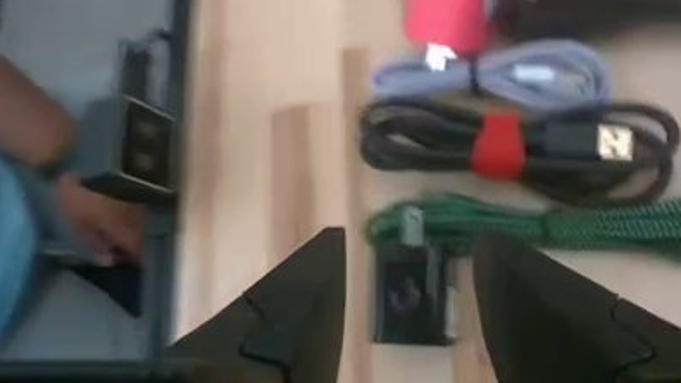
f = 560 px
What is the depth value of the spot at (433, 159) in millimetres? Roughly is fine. 235 mm
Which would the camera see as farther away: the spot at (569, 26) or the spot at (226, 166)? the spot at (226, 166)
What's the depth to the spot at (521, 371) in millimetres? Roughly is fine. 84 mm
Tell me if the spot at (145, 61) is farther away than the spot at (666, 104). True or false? true
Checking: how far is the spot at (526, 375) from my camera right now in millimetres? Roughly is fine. 82 mm
